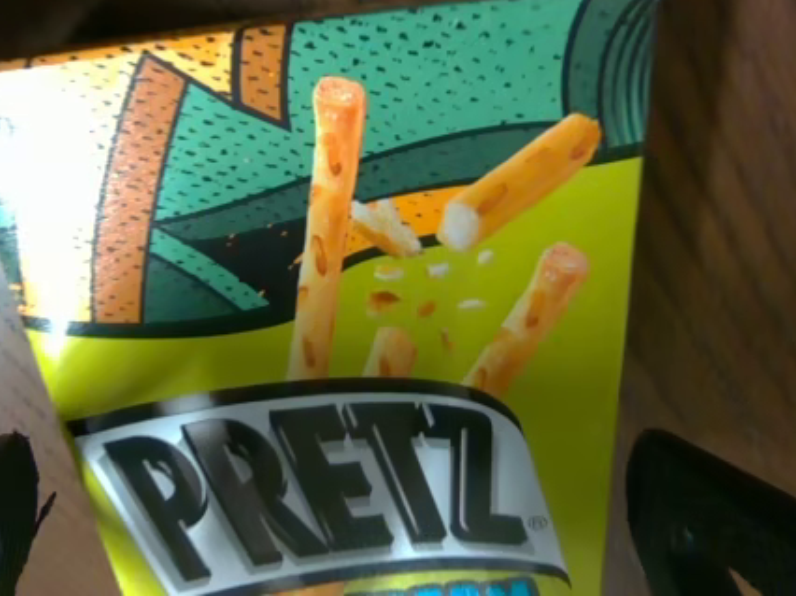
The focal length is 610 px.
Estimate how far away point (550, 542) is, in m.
0.082
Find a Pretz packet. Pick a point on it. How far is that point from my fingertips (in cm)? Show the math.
Where the fingertips would meet: pixel (322, 479), depth ~ 9.5 cm
Pretz packet: pixel (311, 202), depth ~ 6.8 cm
Ahead = object depth - fingertip depth = 6.8 - 9.5 = -2.7 cm
Right of the fingertips ~ -0.1 cm
Down from the fingertips ~ -4.1 cm
Total distance = sqrt(ahead**2 + right**2 + down**2) = sqrt((-2.7)**2 + (-0.1)**2 + (-4.1)**2) = 4.9 cm
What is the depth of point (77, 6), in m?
0.088
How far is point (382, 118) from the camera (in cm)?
6.4
